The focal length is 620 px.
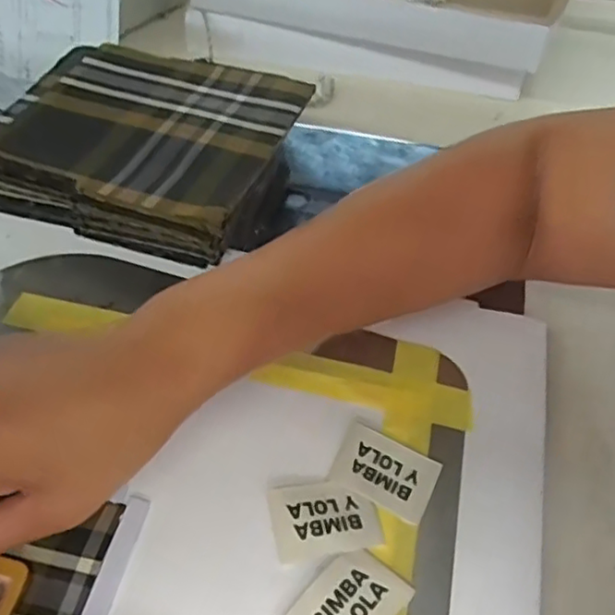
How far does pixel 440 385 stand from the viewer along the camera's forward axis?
33.7 cm

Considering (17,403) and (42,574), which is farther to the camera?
(42,574)

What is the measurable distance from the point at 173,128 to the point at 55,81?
0.102 meters

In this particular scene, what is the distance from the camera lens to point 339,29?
53.0 centimetres

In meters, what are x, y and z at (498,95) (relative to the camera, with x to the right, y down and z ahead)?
(0.172, -0.191, 0.560)

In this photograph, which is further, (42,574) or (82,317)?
(82,317)

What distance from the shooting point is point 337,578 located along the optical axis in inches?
10.62

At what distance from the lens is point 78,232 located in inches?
15.93

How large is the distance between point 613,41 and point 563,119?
37.5 cm

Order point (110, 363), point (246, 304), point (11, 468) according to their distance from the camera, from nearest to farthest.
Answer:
point (11, 468)
point (110, 363)
point (246, 304)

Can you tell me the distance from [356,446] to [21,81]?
436mm

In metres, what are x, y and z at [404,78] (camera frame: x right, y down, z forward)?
(0.088, -0.208, 0.564)

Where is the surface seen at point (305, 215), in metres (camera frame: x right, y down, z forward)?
(-0.002, -0.063, 0.429)

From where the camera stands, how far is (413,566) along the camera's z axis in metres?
0.276

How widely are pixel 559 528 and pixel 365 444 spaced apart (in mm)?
107

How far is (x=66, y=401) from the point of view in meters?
0.239

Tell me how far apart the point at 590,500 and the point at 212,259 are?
0.831ft

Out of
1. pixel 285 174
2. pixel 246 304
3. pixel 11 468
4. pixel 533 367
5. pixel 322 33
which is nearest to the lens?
pixel 11 468

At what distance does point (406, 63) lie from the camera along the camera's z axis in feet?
1.779

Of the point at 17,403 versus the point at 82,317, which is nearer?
the point at 17,403

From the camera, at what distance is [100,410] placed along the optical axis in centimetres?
24.4

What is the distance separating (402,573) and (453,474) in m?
0.056

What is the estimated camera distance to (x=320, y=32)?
541 mm
